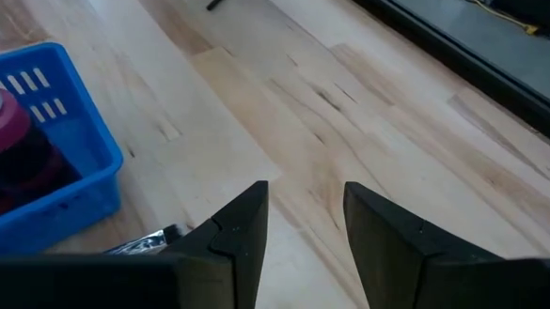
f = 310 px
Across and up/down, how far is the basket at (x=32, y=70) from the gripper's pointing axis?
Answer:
0.168 m left, 0.030 m up.
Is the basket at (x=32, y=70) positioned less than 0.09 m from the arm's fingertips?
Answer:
No.
